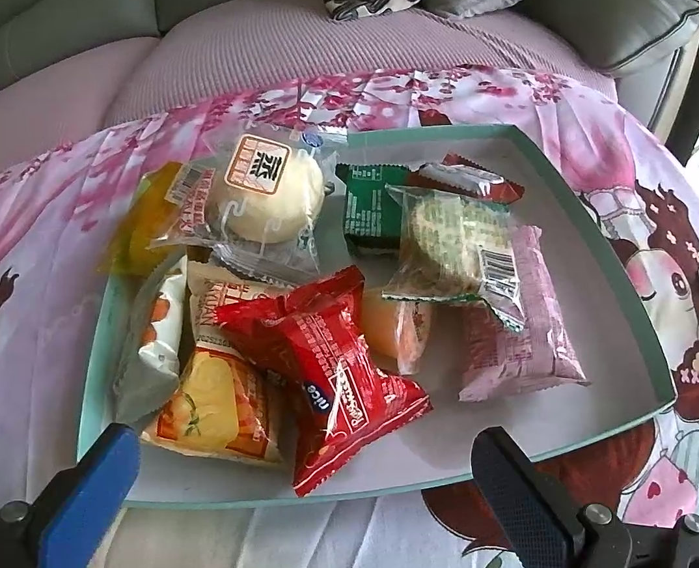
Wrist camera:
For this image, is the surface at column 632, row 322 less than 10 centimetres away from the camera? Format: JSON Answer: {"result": false}
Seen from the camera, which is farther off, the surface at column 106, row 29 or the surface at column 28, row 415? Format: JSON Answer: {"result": "surface at column 106, row 29"}
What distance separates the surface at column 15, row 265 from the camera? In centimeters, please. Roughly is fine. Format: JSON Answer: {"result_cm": 26}
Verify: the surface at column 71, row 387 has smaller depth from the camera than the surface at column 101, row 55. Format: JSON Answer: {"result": true}
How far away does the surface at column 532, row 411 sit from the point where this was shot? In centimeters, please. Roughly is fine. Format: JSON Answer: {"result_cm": 17}
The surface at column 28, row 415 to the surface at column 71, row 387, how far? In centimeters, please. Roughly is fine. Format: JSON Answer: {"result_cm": 4}
